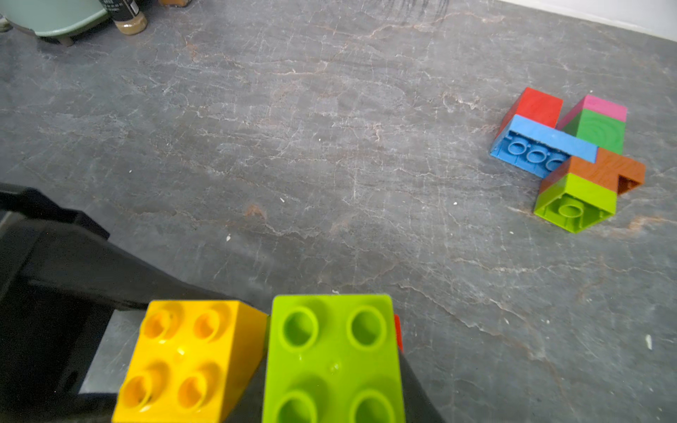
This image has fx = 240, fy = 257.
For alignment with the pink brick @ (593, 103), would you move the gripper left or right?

Right, no doubt.

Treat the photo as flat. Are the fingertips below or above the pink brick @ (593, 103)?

The fingertips appear below the pink brick @ (593, 103) in the photo.

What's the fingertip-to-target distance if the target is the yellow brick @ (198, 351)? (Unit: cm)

Distance is 4.8 cm.

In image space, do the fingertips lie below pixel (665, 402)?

No.

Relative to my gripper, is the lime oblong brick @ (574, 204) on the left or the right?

That's right.

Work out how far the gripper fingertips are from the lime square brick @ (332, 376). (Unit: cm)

The gap is 4.4 cm.

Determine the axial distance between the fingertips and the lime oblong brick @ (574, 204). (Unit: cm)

Still 9.6 cm.

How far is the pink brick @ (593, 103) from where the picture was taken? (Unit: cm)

20.9 cm from the camera.

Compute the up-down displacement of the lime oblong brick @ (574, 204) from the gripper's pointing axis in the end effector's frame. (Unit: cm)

Around 1.4 cm up, I think.

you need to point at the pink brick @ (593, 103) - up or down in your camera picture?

Go up to aim at the pink brick @ (593, 103).

